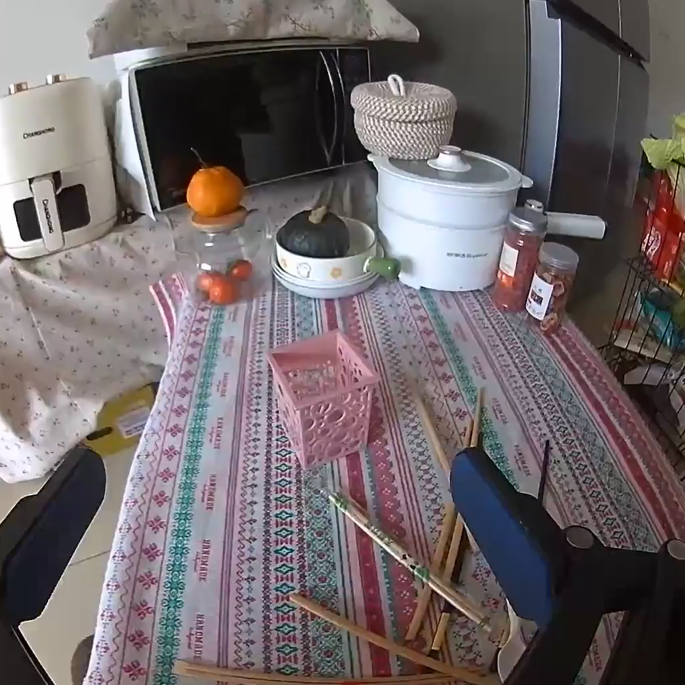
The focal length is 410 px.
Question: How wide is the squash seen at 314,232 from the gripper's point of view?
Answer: 10.4 cm

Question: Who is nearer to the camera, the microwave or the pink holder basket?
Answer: The pink holder basket

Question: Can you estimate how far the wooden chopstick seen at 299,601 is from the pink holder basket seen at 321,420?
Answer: 15.6 cm

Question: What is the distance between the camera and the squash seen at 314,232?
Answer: 57.6 cm

